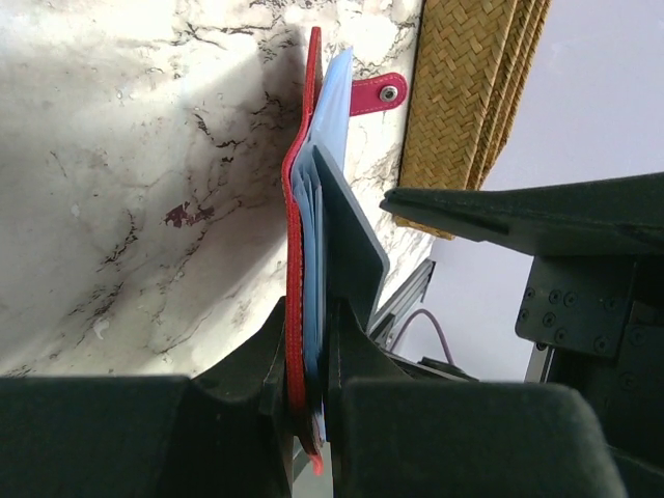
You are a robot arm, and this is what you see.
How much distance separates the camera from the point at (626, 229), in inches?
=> 4.7
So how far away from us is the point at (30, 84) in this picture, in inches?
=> 3.7
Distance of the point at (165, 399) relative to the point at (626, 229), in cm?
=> 13.4
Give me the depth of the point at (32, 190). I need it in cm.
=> 10.4
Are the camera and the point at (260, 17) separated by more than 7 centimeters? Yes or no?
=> Yes.
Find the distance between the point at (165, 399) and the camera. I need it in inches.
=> 1.3
